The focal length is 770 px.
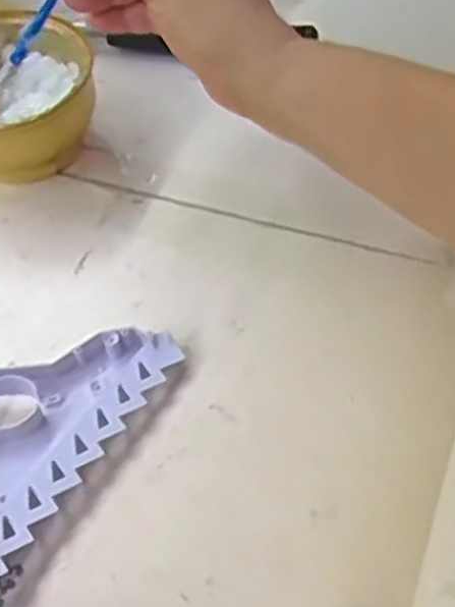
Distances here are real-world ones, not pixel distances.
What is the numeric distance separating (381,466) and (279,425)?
5.1 centimetres

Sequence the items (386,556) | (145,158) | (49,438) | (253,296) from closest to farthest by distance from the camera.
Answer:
(386,556) → (49,438) → (253,296) → (145,158)

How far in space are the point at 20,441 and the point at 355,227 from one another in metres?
0.201

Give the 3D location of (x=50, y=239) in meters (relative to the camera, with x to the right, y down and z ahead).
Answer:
(-0.095, -0.034, 0.435)

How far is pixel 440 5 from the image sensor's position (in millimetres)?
545

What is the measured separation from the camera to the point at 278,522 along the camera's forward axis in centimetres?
32.8

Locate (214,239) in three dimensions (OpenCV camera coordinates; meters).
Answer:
(-0.006, -0.034, 0.423)

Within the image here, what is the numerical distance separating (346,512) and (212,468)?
63 mm

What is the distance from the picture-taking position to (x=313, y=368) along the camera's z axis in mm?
373

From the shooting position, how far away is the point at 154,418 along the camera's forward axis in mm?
367

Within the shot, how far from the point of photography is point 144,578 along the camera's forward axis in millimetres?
321

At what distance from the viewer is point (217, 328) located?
39.0cm

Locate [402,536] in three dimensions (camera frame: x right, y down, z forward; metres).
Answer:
(0.075, 0.100, 0.321)

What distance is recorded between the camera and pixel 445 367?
36.6 centimetres

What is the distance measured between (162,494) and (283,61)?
0.648 feet

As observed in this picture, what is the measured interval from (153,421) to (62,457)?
0.148 feet

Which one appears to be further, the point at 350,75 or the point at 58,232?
the point at 58,232

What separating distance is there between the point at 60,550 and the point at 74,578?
0.015 metres

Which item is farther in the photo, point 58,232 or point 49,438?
point 58,232

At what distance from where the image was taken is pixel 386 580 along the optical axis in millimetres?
310

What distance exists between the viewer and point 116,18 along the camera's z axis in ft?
1.318

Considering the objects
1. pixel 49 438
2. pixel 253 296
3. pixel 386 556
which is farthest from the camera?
pixel 253 296

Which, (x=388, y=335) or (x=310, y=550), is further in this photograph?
(x=388, y=335)
